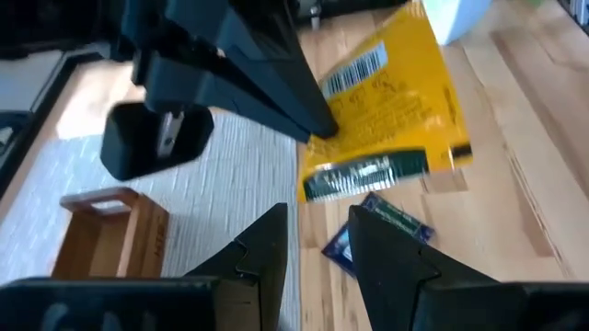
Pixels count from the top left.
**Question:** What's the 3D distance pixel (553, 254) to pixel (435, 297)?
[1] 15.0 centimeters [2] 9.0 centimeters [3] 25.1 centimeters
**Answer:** [3]

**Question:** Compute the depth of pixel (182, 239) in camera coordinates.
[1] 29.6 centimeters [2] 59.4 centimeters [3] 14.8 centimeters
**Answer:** [1]

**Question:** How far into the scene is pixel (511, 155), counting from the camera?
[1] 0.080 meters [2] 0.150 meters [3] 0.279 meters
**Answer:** [3]

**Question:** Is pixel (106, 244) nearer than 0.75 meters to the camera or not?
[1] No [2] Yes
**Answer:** [2]

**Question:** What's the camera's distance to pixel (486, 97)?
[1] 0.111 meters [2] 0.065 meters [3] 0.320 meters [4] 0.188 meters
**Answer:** [3]

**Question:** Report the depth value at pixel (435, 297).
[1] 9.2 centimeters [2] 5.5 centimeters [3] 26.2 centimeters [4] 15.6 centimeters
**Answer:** [2]

